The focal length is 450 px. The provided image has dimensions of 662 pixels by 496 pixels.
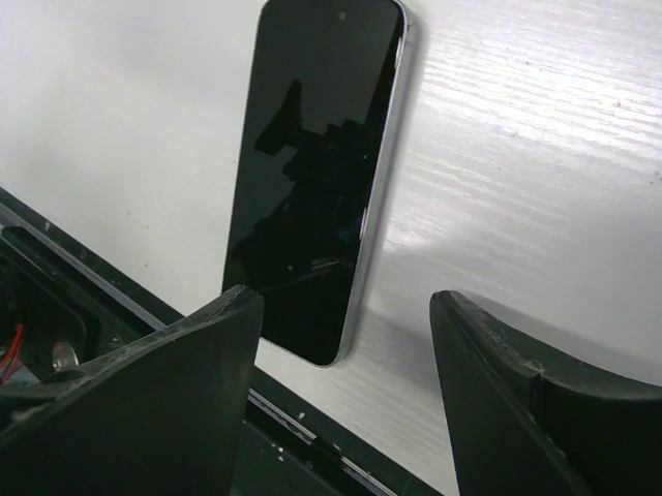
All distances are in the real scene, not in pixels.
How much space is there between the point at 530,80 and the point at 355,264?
9.1 cm

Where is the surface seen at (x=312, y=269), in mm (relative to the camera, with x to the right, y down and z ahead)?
(-7, 9, 189)

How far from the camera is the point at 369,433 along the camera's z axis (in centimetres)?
18.9

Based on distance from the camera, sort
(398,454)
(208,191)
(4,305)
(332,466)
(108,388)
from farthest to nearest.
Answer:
(4,305) → (208,191) → (332,466) → (398,454) → (108,388)

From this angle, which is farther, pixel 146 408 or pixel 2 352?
pixel 2 352

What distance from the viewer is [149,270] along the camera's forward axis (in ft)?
0.853

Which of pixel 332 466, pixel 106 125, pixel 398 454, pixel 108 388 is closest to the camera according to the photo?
pixel 108 388

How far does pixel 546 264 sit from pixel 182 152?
0.601 ft

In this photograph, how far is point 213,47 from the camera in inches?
8.58

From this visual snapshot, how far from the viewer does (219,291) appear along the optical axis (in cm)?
23.0

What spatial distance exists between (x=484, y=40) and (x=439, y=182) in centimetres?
5.0

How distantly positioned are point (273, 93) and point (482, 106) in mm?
88

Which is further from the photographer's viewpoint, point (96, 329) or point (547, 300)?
point (96, 329)

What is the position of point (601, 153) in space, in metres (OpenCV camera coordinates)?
(0.084, -0.029, 0.133)

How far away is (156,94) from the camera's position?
244mm

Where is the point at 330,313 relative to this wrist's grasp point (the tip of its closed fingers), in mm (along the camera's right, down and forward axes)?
(-5, 10, 36)

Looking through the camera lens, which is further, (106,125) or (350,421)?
(106,125)

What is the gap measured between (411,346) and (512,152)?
82 millimetres

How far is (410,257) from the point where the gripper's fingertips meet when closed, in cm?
3.7

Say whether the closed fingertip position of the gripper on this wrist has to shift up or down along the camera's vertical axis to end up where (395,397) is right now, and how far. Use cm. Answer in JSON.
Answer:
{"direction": "down", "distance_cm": 4.3}

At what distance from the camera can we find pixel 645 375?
13.2cm

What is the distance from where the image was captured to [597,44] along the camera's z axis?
5.17 inches

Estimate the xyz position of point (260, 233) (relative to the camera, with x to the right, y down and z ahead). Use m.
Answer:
(-0.032, -0.007, 0.203)

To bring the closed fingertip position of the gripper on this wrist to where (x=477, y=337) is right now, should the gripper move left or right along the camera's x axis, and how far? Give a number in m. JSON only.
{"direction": "right", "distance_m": 0.029}

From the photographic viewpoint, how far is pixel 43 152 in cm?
31.3

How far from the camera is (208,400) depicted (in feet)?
0.324

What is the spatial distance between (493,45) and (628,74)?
4.3 centimetres
